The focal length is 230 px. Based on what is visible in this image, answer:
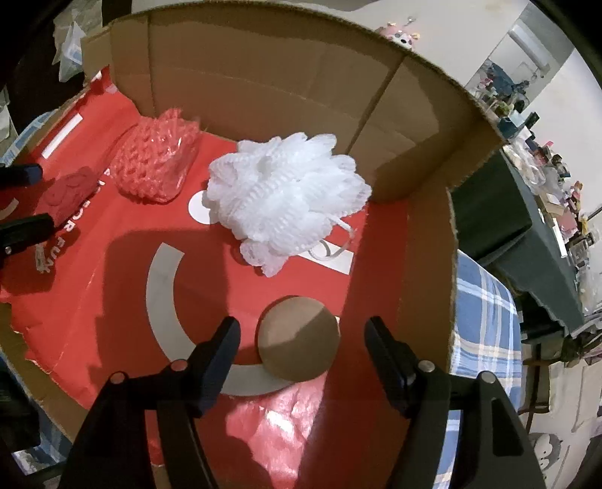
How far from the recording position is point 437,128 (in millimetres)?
122

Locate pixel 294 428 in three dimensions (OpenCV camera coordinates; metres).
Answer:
(-0.005, 0.109, 0.121)

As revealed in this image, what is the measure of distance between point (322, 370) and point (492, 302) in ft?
0.784

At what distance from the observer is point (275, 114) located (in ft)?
0.520

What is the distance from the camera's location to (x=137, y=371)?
107 millimetres

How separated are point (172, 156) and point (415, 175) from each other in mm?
184

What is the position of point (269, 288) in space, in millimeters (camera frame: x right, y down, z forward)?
(-22, 18, 155)

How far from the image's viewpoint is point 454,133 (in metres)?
0.118

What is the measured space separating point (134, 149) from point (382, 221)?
0.206 meters

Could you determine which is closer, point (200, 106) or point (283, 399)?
point (283, 399)

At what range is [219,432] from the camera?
108mm

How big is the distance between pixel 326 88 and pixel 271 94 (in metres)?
0.044

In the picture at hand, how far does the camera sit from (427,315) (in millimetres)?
111

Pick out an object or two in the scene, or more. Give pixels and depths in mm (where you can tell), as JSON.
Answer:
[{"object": "pouf", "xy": [285, 196], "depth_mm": 116}, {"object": "cluttered dark table", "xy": [545, 210]}]

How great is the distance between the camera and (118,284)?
0.122 meters

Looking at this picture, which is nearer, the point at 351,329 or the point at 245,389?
the point at 245,389

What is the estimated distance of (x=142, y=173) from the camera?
115 mm
